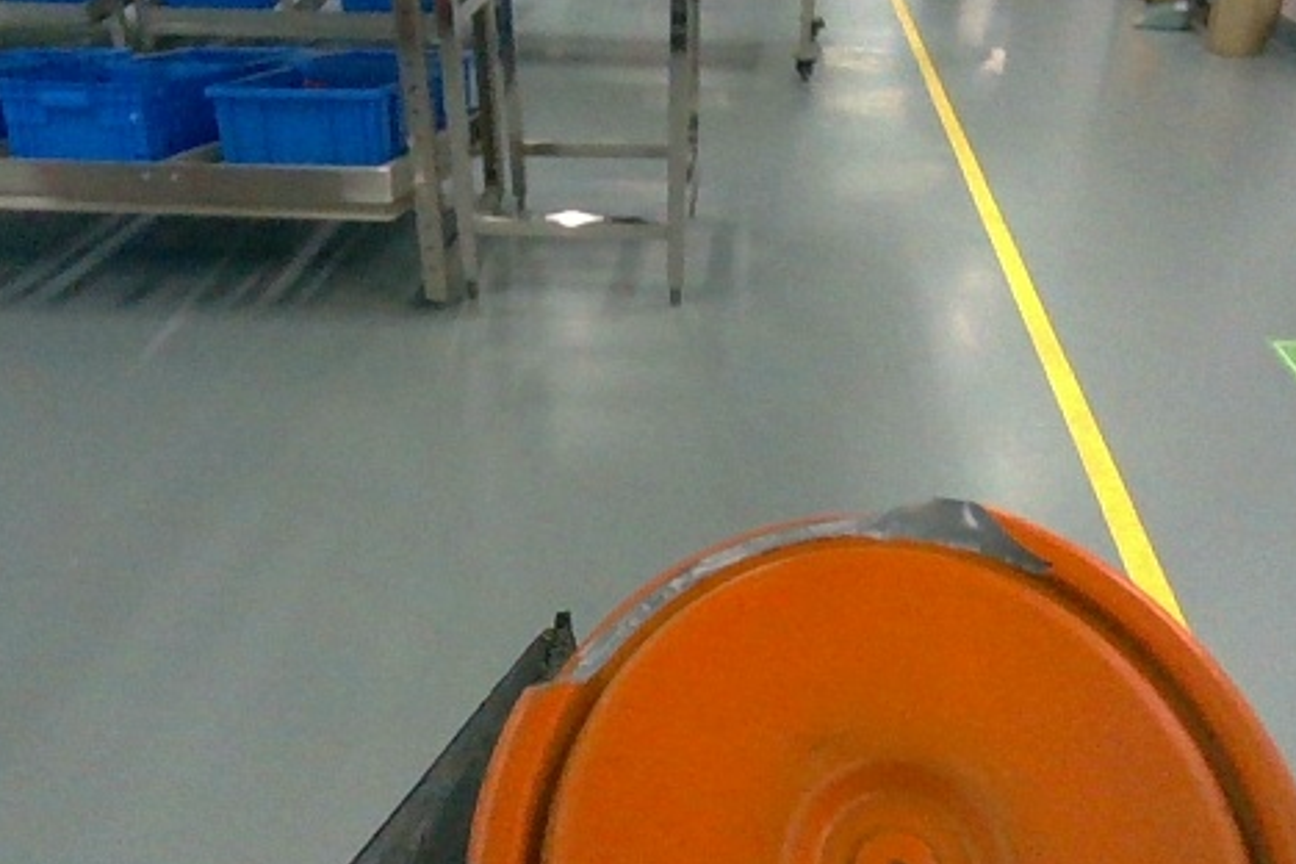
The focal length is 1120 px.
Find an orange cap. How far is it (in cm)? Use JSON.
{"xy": [909, 818], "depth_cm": 6.4}
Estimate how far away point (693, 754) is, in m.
0.067
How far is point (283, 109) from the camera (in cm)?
218.2
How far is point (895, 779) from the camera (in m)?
0.064
